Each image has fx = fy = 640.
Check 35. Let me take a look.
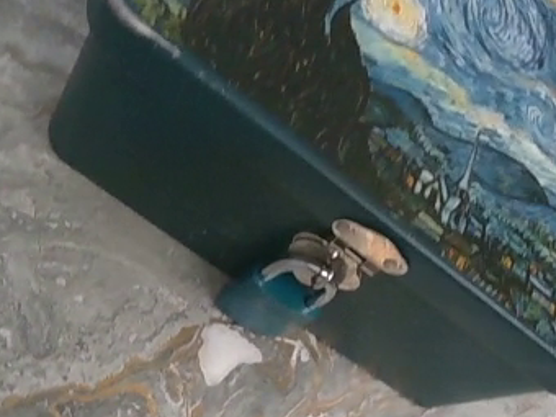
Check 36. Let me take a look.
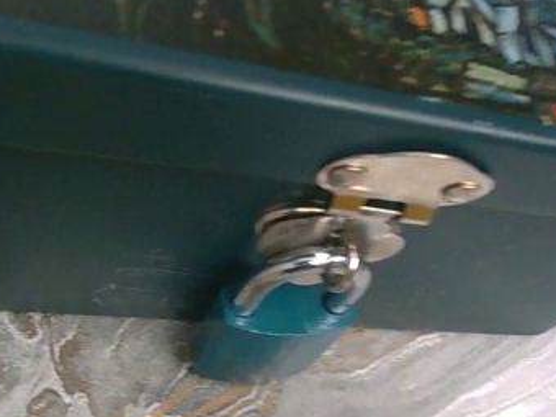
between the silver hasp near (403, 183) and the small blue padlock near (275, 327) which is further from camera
the small blue padlock
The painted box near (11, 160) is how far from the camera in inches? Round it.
3 in
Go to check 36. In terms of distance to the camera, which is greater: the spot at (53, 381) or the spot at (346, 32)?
the spot at (53, 381)
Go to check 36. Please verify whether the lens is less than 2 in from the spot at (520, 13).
no
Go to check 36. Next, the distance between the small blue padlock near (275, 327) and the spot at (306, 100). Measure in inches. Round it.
2 in
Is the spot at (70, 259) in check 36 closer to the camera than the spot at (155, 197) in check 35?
yes
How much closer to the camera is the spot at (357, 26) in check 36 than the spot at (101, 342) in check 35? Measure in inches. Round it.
4 in
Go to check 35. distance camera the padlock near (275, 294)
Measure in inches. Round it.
7 in
